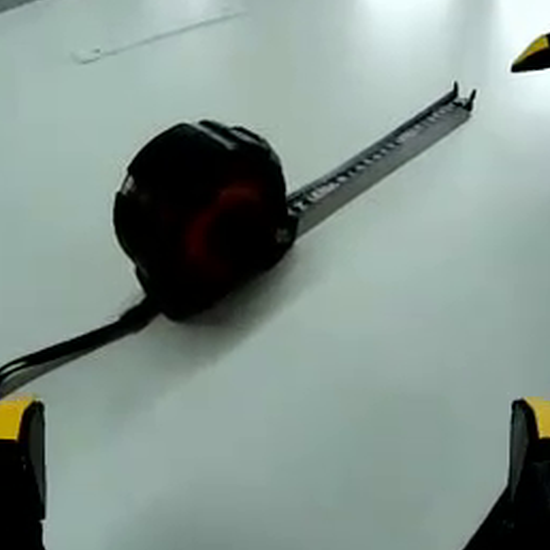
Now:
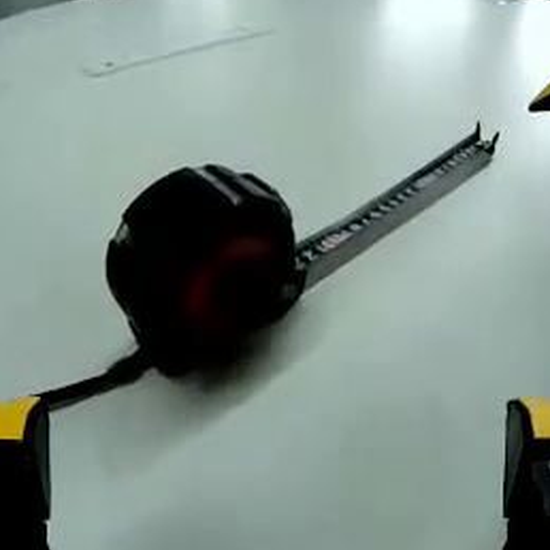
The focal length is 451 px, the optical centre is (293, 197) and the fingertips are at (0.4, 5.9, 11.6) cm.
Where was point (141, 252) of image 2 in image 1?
[145, 201]
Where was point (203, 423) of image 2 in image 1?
[208, 361]
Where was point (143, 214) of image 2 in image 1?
[145, 165]
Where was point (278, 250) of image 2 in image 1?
[270, 196]
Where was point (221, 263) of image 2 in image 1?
[217, 207]
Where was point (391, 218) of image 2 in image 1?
[375, 170]
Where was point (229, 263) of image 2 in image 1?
[224, 206]
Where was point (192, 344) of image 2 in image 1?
[195, 288]
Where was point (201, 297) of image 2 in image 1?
[200, 241]
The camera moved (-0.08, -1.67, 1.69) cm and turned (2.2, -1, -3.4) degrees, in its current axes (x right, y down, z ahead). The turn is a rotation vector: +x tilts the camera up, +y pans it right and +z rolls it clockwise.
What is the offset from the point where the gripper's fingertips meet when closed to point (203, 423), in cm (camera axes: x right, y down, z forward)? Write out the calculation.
In image 1: (208, 361)
Lens distortion: too large to triangulate
Estimated depth ≈ 17.9 cm
Right of the camera ≈ -4.0 cm
Down from the camera ≈ 10.0 cm
From the fingertips = (right, down, depth) − fingertips = (-4.0, 10.0, 17.9) − (0.4, 5.9, 11.6) = (-4.4, 4.1, 6.3) cm
Between the fingers? no
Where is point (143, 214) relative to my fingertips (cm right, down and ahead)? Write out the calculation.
In image 1: (145, 165)
Lens distortion: small
Corrected for the turn = (145, 165) rotated by (-2.2, 1, 3.4) degrees = (156, 174)
Disparity in y = 174 − 214 = -40 px
Pixels from centre = 174 − 197 = -23 px
Depth = (focal length × move down − pixels from centre × move ahead) ÷ disparity = (451 × (-1.67) − (-23) × 1.69) ÷ (-40) = (-753.17 − (-38.87)) ÷ (-40) = -714.3 ÷ (-40) = 17.9 cm
Right of the camera ≈ -6.2 cm
Down from the camera ≈ 0.7 cm
From the fingertips = (right, down, depth) − fingertips = (-6.2, 0.7, 17.9) − (0.4, 5.9, 11.6) = (-6.6, -5.2, 6.3) cm
Between the fingers? no
